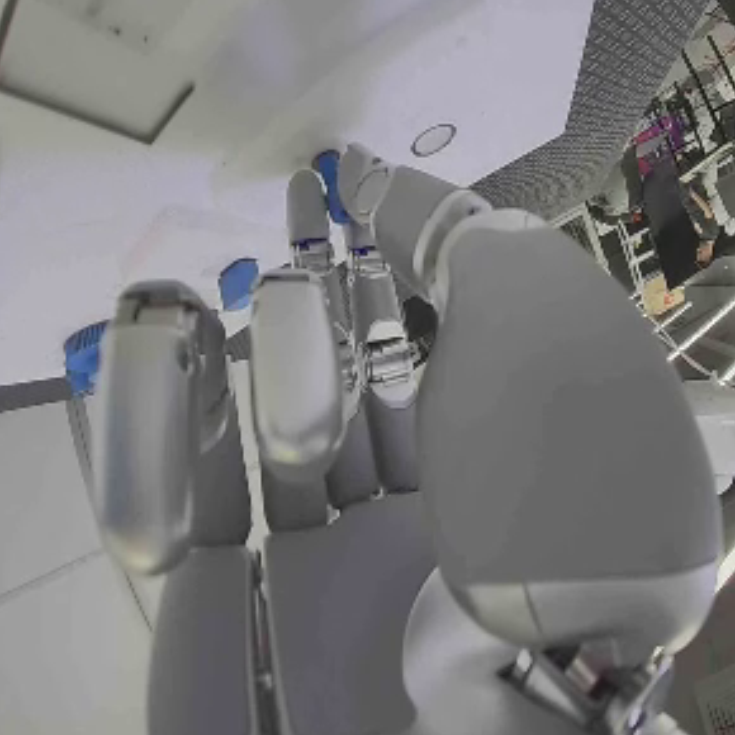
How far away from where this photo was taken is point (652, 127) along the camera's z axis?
5.174ft

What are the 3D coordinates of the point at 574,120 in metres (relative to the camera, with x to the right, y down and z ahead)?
(0.146, -0.140, 0.185)

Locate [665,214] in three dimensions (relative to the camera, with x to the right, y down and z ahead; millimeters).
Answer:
(2289, -879, 1840)

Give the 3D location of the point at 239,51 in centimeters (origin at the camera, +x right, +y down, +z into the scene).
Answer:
(-3.7, -6.3, 7.1)

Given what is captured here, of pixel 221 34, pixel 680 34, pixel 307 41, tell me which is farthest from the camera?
pixel 680 34

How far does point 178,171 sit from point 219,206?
29 mm

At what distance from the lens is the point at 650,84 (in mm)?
157

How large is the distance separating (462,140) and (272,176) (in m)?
0.10

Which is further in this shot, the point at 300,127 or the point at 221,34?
the point at 300,127

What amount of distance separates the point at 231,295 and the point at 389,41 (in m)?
0.14

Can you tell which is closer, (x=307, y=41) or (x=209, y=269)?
(x=307, y=41)

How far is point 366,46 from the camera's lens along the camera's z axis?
8.3 cm

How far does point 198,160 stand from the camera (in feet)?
0.34

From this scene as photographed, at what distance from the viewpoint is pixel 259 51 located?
0.07 meters

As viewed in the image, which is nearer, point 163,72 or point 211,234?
point 163,72

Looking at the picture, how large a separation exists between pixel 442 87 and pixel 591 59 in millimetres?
98

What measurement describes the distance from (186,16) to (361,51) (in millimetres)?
57

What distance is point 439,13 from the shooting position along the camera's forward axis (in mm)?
78

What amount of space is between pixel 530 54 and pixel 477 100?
30 millimetres

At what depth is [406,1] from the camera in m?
0.07

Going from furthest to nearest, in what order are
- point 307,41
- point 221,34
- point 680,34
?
point 680,34, point 307,41, point 221,34

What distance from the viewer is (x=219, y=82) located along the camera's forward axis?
0.255 ft

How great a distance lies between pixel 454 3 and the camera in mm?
76
